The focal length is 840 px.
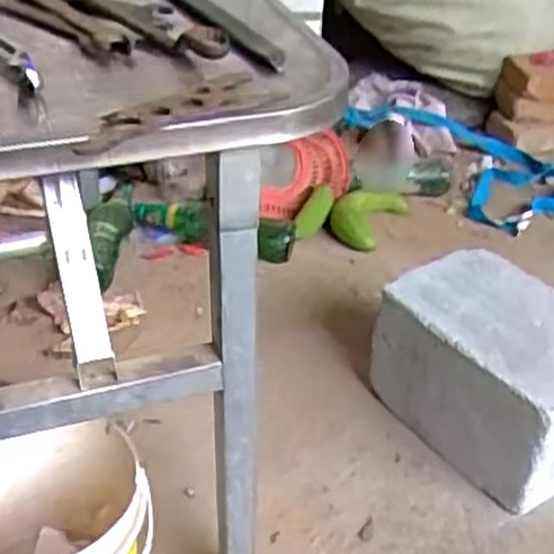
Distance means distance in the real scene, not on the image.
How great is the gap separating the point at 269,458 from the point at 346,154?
65.6 cm

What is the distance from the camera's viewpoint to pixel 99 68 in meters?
0.610

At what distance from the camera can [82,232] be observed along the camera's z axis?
63.4 centimetres

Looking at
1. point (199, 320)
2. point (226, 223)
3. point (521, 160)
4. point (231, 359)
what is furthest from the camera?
point (521, 160)

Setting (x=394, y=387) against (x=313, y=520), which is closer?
(x=313, y=520)

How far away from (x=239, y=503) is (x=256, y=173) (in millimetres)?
335

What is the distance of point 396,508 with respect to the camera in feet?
3.208

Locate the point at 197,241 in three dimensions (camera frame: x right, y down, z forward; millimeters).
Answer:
(-130, -57, 1382)

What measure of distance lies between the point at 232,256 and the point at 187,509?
45.0cm

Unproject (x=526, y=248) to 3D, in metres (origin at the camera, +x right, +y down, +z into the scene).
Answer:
(0.407, -0.047, 1.366)

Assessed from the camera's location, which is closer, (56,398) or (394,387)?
(56,398)

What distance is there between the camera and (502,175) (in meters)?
1.464

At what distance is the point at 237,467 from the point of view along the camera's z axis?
746mm

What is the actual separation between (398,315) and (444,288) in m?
0.065

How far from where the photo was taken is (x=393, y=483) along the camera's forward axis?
1.012m

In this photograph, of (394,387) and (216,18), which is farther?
(394,387)

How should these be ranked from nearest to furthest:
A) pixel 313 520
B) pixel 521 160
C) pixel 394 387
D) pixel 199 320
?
pixel 313 520, pixel 394 387, pixel 199 320, pixel 521 160

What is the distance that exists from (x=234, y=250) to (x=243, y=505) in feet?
0.892

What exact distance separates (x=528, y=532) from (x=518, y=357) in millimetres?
197

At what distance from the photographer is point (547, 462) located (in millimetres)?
908

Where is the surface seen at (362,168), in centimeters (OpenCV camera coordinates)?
(14.7, -18.6, 145.9)

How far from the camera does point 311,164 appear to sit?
1.469 metres

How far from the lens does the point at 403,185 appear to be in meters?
1.415
